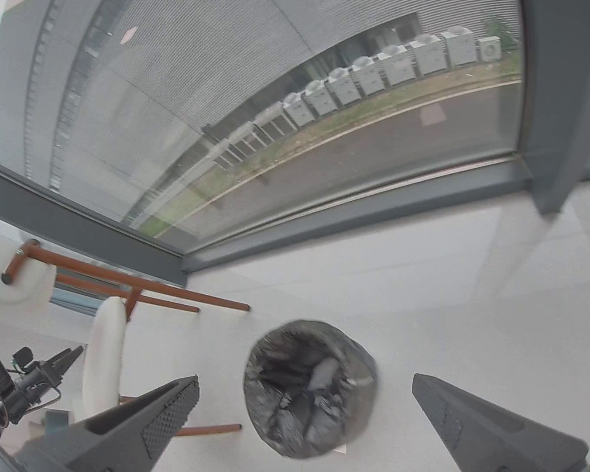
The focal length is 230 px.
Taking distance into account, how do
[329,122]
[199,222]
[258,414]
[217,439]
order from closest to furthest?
[258,414], [329,122], [217,439], [199,222]

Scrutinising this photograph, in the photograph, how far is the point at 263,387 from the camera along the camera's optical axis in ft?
1.25

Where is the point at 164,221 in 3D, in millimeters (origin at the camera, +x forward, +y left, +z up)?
(900, 554, 73)

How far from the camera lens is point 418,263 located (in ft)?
1.71

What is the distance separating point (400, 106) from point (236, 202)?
58.6cm

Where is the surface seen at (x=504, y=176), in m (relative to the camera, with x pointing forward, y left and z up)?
(0.423, -0.506, 0.165)

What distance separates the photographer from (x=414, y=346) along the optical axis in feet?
1.44

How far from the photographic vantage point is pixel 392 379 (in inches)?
16.96

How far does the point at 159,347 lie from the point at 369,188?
1322 mm

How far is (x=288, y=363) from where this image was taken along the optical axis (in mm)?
427

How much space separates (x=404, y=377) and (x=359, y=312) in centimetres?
19.9

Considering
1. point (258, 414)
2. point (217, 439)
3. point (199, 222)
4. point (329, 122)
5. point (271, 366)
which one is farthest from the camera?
point (199, 222)

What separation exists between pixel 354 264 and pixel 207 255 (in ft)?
2.29

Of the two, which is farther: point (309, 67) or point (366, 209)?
point (366, 209)

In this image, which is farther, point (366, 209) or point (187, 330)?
point (187, 330)

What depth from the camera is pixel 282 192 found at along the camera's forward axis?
73.6cm

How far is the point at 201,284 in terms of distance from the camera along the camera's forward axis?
1047 mm

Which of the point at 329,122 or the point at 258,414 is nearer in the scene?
the point at 258,414

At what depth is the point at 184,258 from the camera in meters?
1.16

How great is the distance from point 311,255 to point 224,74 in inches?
21.35

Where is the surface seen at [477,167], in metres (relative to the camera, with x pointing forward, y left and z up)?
(0.477, -0.463, 0.193)

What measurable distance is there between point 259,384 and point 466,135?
734 mm

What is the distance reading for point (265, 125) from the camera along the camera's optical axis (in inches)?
20.16
